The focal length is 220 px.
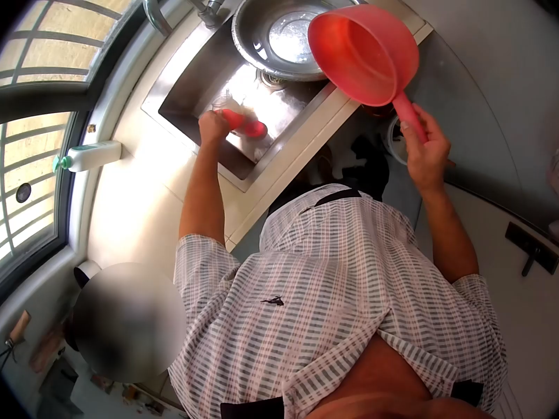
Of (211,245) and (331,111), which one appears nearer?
(211,245)

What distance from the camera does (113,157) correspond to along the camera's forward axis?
57.6cm

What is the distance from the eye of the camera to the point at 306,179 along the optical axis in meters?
1.223

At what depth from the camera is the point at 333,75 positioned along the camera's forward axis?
0.401m

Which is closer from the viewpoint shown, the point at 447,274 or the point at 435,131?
the point at 435,131

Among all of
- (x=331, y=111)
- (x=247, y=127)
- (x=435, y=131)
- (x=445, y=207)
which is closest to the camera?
(x=435, y=131)

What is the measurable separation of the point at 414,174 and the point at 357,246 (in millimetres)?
150

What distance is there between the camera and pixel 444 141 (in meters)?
0.242

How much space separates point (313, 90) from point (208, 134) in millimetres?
429

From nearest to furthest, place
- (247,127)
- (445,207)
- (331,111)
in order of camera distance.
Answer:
1. (445,207)
2. (331,111)
3. (247,127)

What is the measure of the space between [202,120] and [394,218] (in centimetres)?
50.1

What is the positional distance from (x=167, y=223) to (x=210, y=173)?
0.983ft

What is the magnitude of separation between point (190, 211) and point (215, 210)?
0.054 m

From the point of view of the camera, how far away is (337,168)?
4.257 feet

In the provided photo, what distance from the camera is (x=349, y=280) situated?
22.0 centimetres

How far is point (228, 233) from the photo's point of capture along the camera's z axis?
63.3 centimetres

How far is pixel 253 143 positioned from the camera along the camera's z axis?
0.731 m

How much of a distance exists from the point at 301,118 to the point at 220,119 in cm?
20.4

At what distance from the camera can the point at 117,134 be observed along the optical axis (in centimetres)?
55.0

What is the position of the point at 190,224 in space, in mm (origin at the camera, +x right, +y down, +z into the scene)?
(-164, 27, 372)

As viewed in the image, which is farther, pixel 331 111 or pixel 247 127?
pixel 247 127

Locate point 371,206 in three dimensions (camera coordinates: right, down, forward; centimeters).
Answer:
(16.0, -0.6, 35.1)

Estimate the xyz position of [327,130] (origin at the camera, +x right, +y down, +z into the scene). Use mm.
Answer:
(118, -201, 507)
